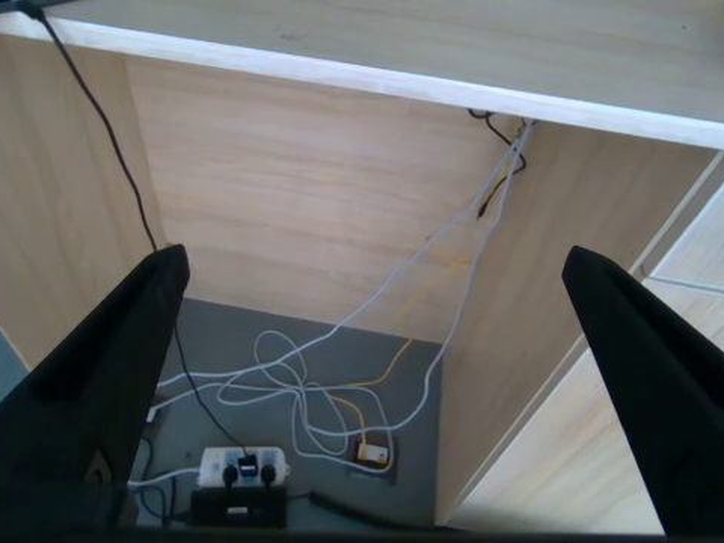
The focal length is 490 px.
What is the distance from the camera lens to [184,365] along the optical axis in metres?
1.196

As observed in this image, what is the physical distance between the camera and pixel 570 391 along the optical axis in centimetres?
59.6

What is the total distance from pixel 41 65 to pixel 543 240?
73.6 cm

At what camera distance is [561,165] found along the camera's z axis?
2.268 ft

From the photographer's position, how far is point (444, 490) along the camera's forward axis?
1009 millimetres

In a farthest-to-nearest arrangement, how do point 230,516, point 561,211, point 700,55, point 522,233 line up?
point 230,516 → point 522,233 → point 561,211 → point 700,55

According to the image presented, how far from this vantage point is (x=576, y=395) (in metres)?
0.602

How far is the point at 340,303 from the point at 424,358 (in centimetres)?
25.3

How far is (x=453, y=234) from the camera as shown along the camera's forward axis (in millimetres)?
1034

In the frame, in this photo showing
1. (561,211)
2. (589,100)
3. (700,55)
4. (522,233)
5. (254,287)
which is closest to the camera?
(589,100)

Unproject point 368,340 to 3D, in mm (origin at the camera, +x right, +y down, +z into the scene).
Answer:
(17, 178, 1266)

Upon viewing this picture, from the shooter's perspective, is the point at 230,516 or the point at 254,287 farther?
the point at 254,287

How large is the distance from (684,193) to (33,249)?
2.737 feet

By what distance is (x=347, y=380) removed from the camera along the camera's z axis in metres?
1.198

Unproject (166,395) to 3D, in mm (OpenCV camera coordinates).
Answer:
(-478, 307, 1186)

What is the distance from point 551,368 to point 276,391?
28.95 inches

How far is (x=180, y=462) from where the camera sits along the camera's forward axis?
1.084 m

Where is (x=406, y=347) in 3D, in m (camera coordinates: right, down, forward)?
(0.113, 0.197, 1.267)

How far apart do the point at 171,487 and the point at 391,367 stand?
568 mm

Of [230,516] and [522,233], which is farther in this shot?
[230,516]

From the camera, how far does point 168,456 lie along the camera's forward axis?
109.3 cm

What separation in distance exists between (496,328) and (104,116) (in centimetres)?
72.0

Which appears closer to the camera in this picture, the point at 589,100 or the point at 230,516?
the point at 589,100
